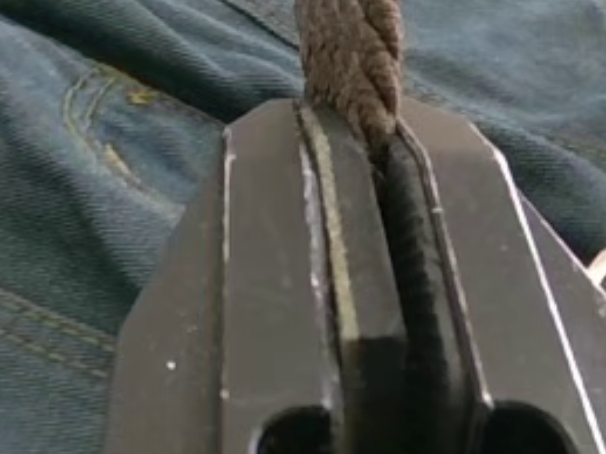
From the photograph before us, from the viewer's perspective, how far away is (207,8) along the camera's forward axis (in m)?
0.266

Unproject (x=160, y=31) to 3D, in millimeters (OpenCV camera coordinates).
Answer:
(-38, -52, 238)

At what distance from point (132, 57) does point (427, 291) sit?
0.185 metres

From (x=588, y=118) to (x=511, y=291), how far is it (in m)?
0.213

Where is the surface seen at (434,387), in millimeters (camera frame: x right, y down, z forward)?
(9, 11, 63)

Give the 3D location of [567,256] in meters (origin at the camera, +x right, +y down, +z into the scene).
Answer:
(0.019, 0.002, 0.069)

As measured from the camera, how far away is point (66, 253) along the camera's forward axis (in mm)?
198

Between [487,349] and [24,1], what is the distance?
20.9 centimetres

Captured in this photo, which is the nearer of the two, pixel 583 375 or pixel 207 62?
pixel 583 375

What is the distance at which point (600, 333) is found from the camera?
65 millimetres

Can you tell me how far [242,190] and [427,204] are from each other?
0.046ft

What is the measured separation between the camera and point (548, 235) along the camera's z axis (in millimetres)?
70

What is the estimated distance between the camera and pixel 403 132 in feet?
0.254

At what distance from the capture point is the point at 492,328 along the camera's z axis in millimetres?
62

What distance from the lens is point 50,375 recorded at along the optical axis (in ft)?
0.604

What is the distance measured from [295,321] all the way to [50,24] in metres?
0.197

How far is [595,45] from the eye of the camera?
28.9cm

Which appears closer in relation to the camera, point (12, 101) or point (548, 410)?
point (548, 410)

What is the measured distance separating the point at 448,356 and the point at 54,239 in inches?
5.98

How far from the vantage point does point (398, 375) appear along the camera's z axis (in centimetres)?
6.4

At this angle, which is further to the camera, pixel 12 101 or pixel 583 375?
pixel 12 101
